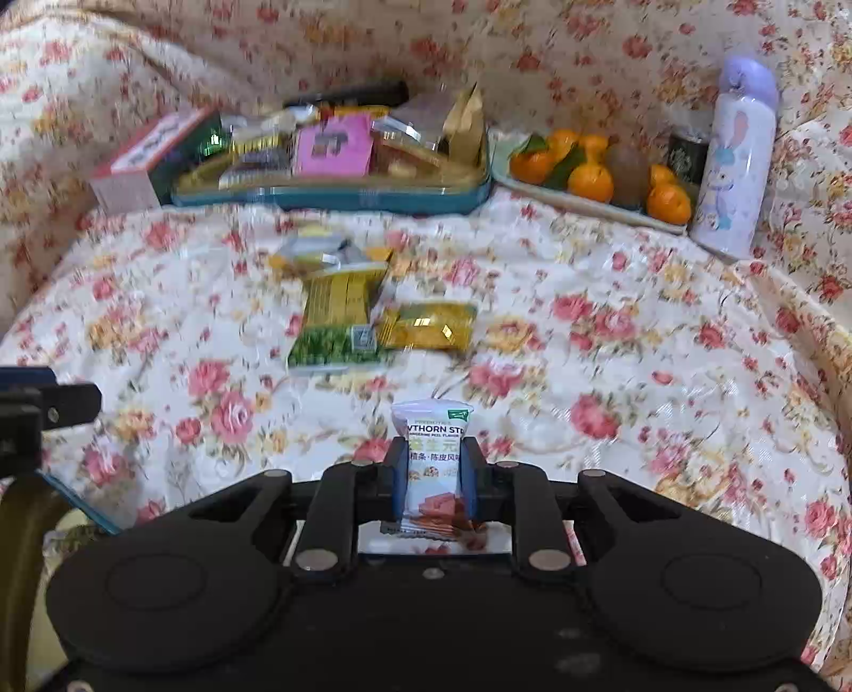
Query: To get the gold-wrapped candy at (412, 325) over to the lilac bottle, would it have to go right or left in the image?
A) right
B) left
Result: A)
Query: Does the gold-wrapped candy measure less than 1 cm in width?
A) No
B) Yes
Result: A)
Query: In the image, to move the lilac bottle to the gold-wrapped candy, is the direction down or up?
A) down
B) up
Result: A)
